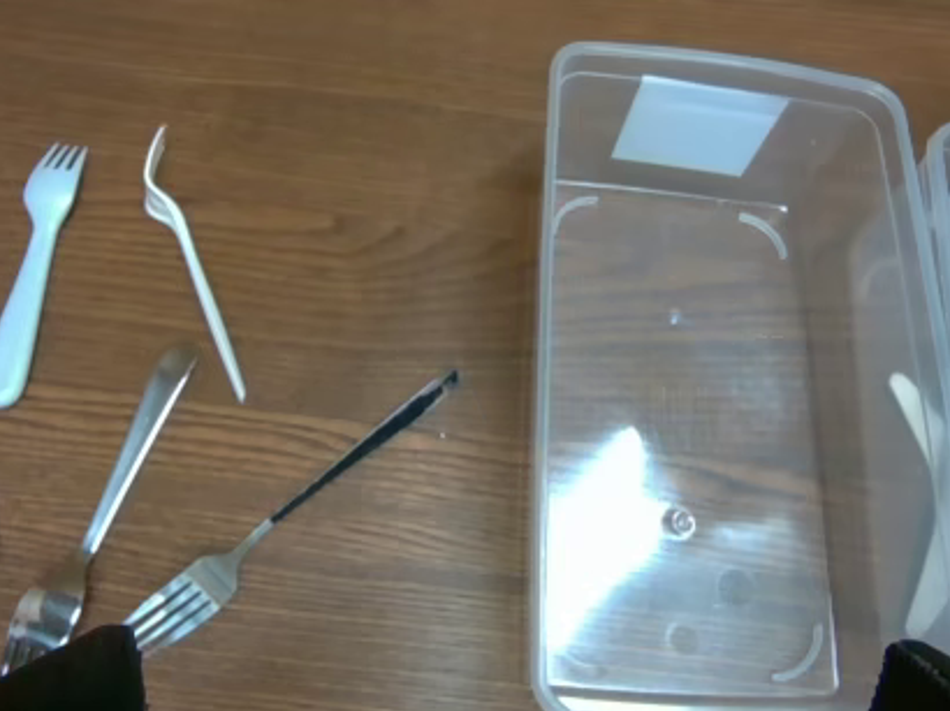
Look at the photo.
Operator: Would the NumPy slice img[:, img.shape[1] // 2:] include the metal fork at (49, 607)?
Robot: no
Operator: Gust hitting the thin white plastic fork at (163, 207) on its centre-facing side: would it move right or left in the photo?
Robot: left
Operator: To grab the thin white plastic fork at (163, 207), should the gripper head right or left in the camera's view?
Robot: left
Operator: To bring the metal fork at (49, 607) to the middle of the view, should the viewport pan left or right?
Robot: left
